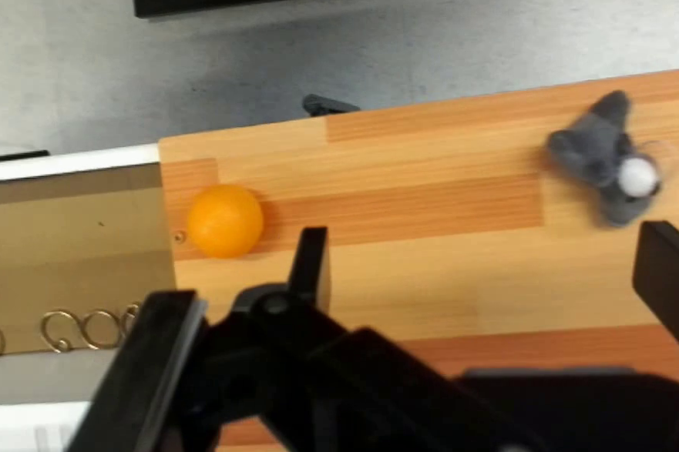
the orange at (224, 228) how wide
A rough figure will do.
Just about 4 cm.

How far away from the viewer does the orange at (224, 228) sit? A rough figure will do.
Roughly 32 cm.

